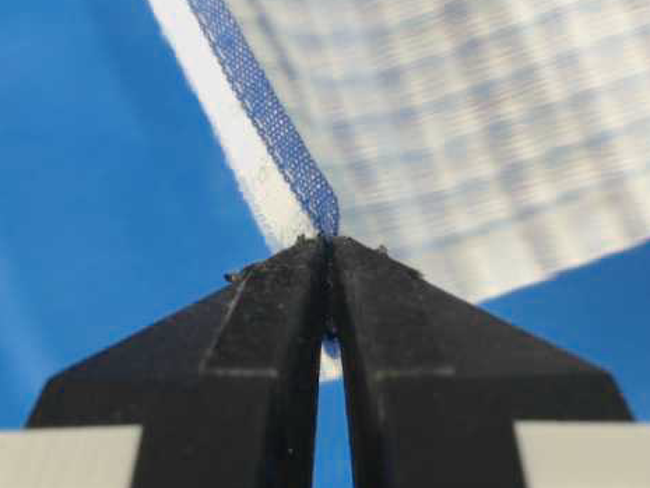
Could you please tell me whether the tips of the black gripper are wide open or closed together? The gripper tips are closed together.
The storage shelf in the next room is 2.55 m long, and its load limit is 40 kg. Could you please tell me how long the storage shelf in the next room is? The storage shelf is 2.55 m long.
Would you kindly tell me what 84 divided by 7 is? It is 12.
How far into the scene is the towel located at (515,60), counting from the camera? Use centimetres. 27 cm.
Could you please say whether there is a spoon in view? No, there is no spoon in view.
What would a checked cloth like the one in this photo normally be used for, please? A cloth like this is normally used for drying or wiping things.
